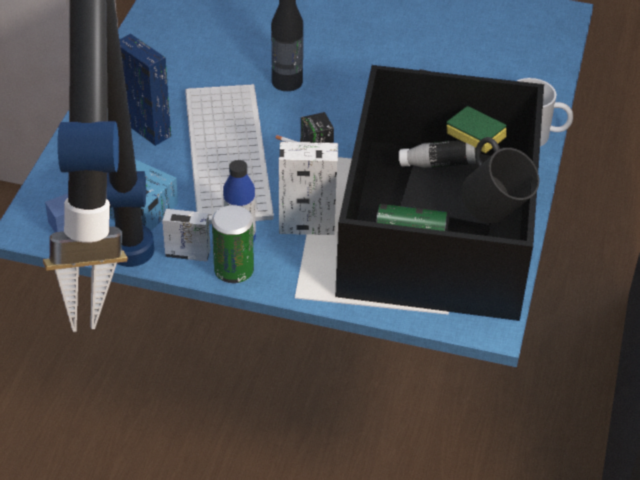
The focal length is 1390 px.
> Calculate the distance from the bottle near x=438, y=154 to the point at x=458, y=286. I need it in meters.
0.3 m
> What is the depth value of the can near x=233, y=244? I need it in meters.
2.2 m
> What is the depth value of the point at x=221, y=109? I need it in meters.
2.6 m
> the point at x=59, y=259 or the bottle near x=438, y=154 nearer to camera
The point at x=59, y=259
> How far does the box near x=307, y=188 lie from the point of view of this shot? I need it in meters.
2.3 m
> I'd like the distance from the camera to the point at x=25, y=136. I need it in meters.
3.5 m
